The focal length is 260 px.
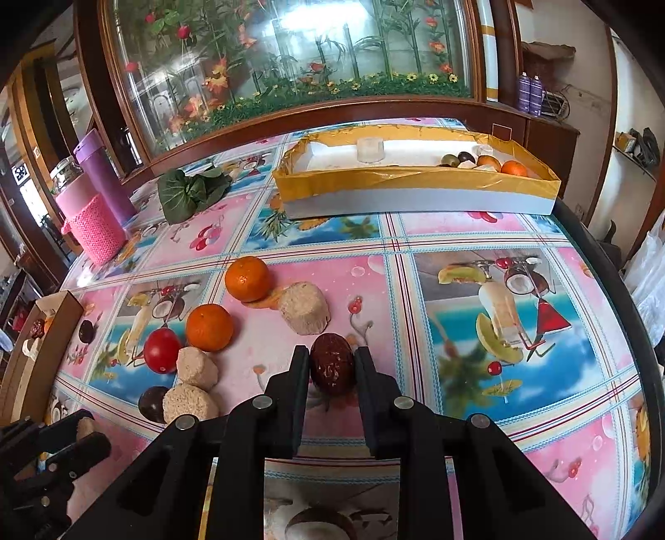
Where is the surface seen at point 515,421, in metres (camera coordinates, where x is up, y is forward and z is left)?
(-0.071, 0.093, -0.098)

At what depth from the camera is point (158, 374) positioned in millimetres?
150

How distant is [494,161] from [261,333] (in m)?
0.308

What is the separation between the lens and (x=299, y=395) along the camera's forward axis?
0.281 ft

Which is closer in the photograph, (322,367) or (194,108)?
(322,367)

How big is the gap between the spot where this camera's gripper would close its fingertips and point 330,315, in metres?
0.037

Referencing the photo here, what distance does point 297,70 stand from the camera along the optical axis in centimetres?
87.0

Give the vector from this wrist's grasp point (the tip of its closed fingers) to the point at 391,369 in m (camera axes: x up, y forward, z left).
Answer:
(-0.008, 0.001, -0.033)

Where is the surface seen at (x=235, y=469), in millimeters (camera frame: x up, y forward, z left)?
(-46, 49, 23)

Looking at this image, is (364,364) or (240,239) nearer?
(364,364)

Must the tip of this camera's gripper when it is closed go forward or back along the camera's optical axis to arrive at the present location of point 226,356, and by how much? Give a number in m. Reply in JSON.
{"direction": "forward", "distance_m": 0.024}

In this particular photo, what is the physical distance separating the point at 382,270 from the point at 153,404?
178 millimetres

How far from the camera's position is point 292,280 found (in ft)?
0.616

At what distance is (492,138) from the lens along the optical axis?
0.912ft

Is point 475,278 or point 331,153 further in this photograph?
point 331,153

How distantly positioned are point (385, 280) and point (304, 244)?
0.079m

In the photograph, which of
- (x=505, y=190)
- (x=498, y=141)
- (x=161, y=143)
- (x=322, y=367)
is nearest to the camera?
(x=322, y=367)

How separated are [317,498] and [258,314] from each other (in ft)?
0.405

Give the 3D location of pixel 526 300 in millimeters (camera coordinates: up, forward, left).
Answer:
(-10, 138, -137)

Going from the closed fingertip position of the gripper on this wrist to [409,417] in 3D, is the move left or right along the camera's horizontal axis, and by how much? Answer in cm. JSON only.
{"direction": "right", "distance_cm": 2.5}

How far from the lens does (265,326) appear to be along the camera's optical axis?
0.540 ft

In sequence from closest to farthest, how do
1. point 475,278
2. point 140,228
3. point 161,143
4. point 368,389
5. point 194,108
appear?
point 368,389, point 475,278, point 140,228, point 194,108, point 161,143

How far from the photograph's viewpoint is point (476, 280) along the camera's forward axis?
15.8 cm

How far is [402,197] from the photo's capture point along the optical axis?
0.681ft

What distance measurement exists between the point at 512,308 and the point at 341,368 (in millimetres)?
120

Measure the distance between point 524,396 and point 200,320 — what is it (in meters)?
0.197

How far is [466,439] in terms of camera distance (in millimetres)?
62
